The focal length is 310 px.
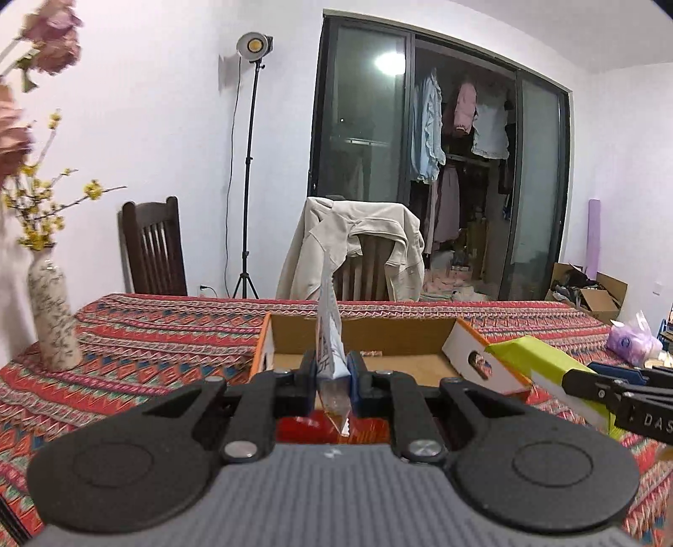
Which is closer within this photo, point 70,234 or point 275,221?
point 70,234

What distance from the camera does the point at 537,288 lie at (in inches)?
98.33

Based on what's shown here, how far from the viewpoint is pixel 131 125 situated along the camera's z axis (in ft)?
2.263

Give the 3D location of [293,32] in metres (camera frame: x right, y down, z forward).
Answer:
(-0.264, -1.619, 1.570)

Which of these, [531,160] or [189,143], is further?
[531,160]

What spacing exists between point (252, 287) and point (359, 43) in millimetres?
1863

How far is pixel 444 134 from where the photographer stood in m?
2.673

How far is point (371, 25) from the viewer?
169.8cm

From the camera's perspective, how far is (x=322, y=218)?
1241 millimetres

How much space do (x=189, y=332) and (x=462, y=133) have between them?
113.20 inches

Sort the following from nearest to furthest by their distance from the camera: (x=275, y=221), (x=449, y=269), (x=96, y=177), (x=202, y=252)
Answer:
(x=96, y=177), (x=202, y=252), (x=275, y=221), (x=449, y=269)

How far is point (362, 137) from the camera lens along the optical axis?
2012mm

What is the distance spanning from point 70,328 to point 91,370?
0.072 meters

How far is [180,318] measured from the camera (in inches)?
23.03

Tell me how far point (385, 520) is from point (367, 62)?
2393 mm

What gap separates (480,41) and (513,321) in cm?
233.8

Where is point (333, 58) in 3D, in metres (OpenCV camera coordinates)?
(-0.001, -1.516, 1.767)

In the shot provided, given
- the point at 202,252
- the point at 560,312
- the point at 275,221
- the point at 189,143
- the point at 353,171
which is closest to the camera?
the point at 560,312

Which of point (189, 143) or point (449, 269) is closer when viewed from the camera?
point (189, 143)

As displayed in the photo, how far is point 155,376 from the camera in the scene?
15.21 inches

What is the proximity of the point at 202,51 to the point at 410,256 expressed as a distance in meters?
1.377

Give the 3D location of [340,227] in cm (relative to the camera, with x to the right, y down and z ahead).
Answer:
(2.7, -21.2, 125.4)

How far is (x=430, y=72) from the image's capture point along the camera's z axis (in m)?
2.257
